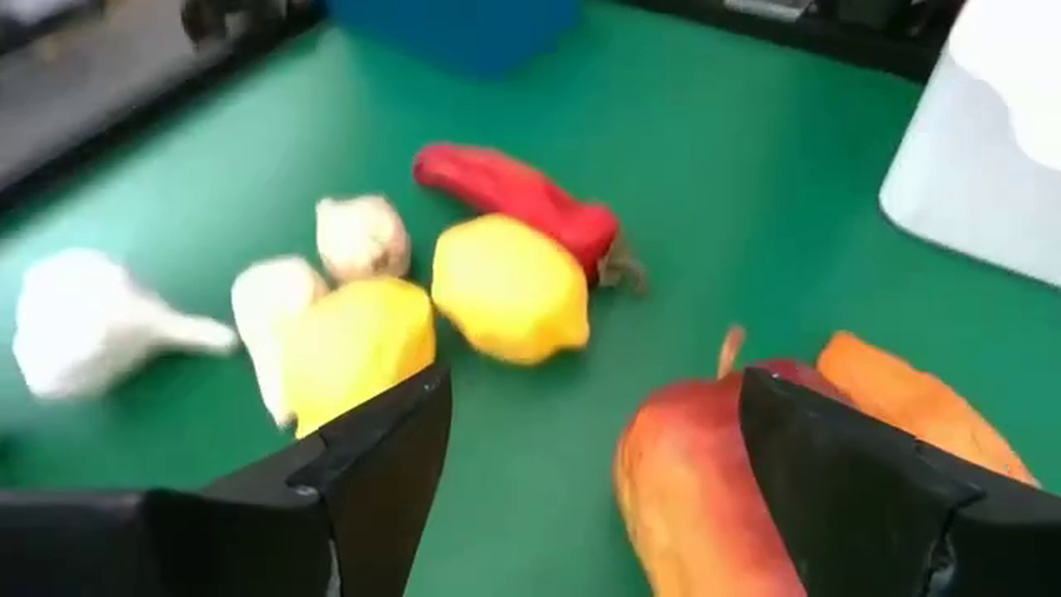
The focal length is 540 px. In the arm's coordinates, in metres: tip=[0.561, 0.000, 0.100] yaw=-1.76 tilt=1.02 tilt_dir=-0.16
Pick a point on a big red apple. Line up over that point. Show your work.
Big red apple: at (697, 490)
Spot straight below the gripper: (577, 537)
Error right in the image ≈ 0.028 m
Error up in the image ≈ -0.008 m (as if seen from straight overhead; perspective puts the point's pixel above the landing spot)
Image right, in the arm's axes = (cos(yaw), sin(yaw)) = (cos(-1.76), sin(-1.76)) = (-0.188, -0.982)
Image up, in the arm's axes = (-sin(yaw), cos(yaw)) = (0.982, -0.188)
Move = error right × image right + error up × image up = 0.028 × (-0.188, -0.982) + (-0.008) × (0.982, -0.188) = (-0.013, -0.026) m
Target = tip + move = (0.561, 0.000) + (-0.013, -0.026) = (0.548, -0.026) m
Distance to move = √((-0.013)² + (-0.026)²) = 0.029 m
Already lined up (within 0.02 m)? 0.029 ≥ 0.02, so no
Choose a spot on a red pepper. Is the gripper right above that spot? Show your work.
Red pepper: at (514, 191)
Spot straight below the gripper: (577, 537)
Error right in the image ≈ -0.023 m
Error up in the image ≈ 0.141 m
Image right, in the arm's axes = (cos(yaw), sin(yaw)) = (cos(-1.76), sin(-1.76)) = (-0.188, -0.982)
Image up, in the arm's axes = (-sin(yaw), cos(yaw)) = (0.982, -0.188)
Move = error right × image right + error up × image up = -0.023 × (-0.188, -0.982) + 0.141 × (0.982, -0.188) = (0.143, -0.004) m
Target = tip + move = (0.561, 0.000) + (0.143, -0.004) = (0.704, -0.004) m
Distance to move = √(0.143² + (-0.004)²) = 0.143 m
Lined up (within 0.02 m)? 0.143 ≥ 0.02, so no
